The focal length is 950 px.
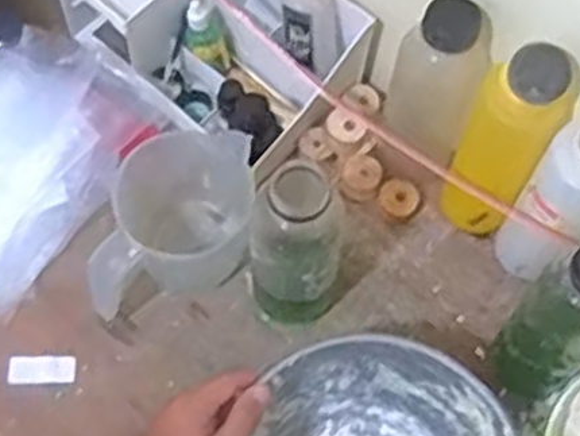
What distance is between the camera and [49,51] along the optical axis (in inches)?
32.88

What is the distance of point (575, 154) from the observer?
631 mm

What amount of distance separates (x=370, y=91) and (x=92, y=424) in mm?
362

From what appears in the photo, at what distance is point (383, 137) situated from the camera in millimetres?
788

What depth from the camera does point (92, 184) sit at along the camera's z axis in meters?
0.774

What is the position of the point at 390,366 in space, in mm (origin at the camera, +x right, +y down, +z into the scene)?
(72, 106, 673)

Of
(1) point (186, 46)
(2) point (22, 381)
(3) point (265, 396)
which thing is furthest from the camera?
(1) point (186, 46)

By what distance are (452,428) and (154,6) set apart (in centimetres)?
40.7

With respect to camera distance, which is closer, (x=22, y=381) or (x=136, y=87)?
(x=22, y=381)

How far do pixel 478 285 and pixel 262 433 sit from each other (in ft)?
0.722

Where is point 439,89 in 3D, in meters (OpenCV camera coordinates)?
(0.116, -0.099, 0.739)

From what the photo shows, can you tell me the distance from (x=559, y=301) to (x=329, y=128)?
10.15 inches

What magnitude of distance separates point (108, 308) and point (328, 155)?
232 millimetres

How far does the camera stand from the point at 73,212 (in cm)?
76.8

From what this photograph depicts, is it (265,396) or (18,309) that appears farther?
(18,309)

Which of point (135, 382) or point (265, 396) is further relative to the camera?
point (135, 382)

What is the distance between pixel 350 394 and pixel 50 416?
0.743 ft

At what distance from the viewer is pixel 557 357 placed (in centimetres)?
65.9

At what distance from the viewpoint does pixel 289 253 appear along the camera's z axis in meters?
0.637

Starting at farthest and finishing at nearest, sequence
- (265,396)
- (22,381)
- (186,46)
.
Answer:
(186,46), (22,381), (265,396)

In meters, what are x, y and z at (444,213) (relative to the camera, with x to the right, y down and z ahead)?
(0.130, -0.003, 0.796)

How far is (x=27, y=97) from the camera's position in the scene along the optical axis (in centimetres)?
81.2

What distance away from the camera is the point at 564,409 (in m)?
0.683
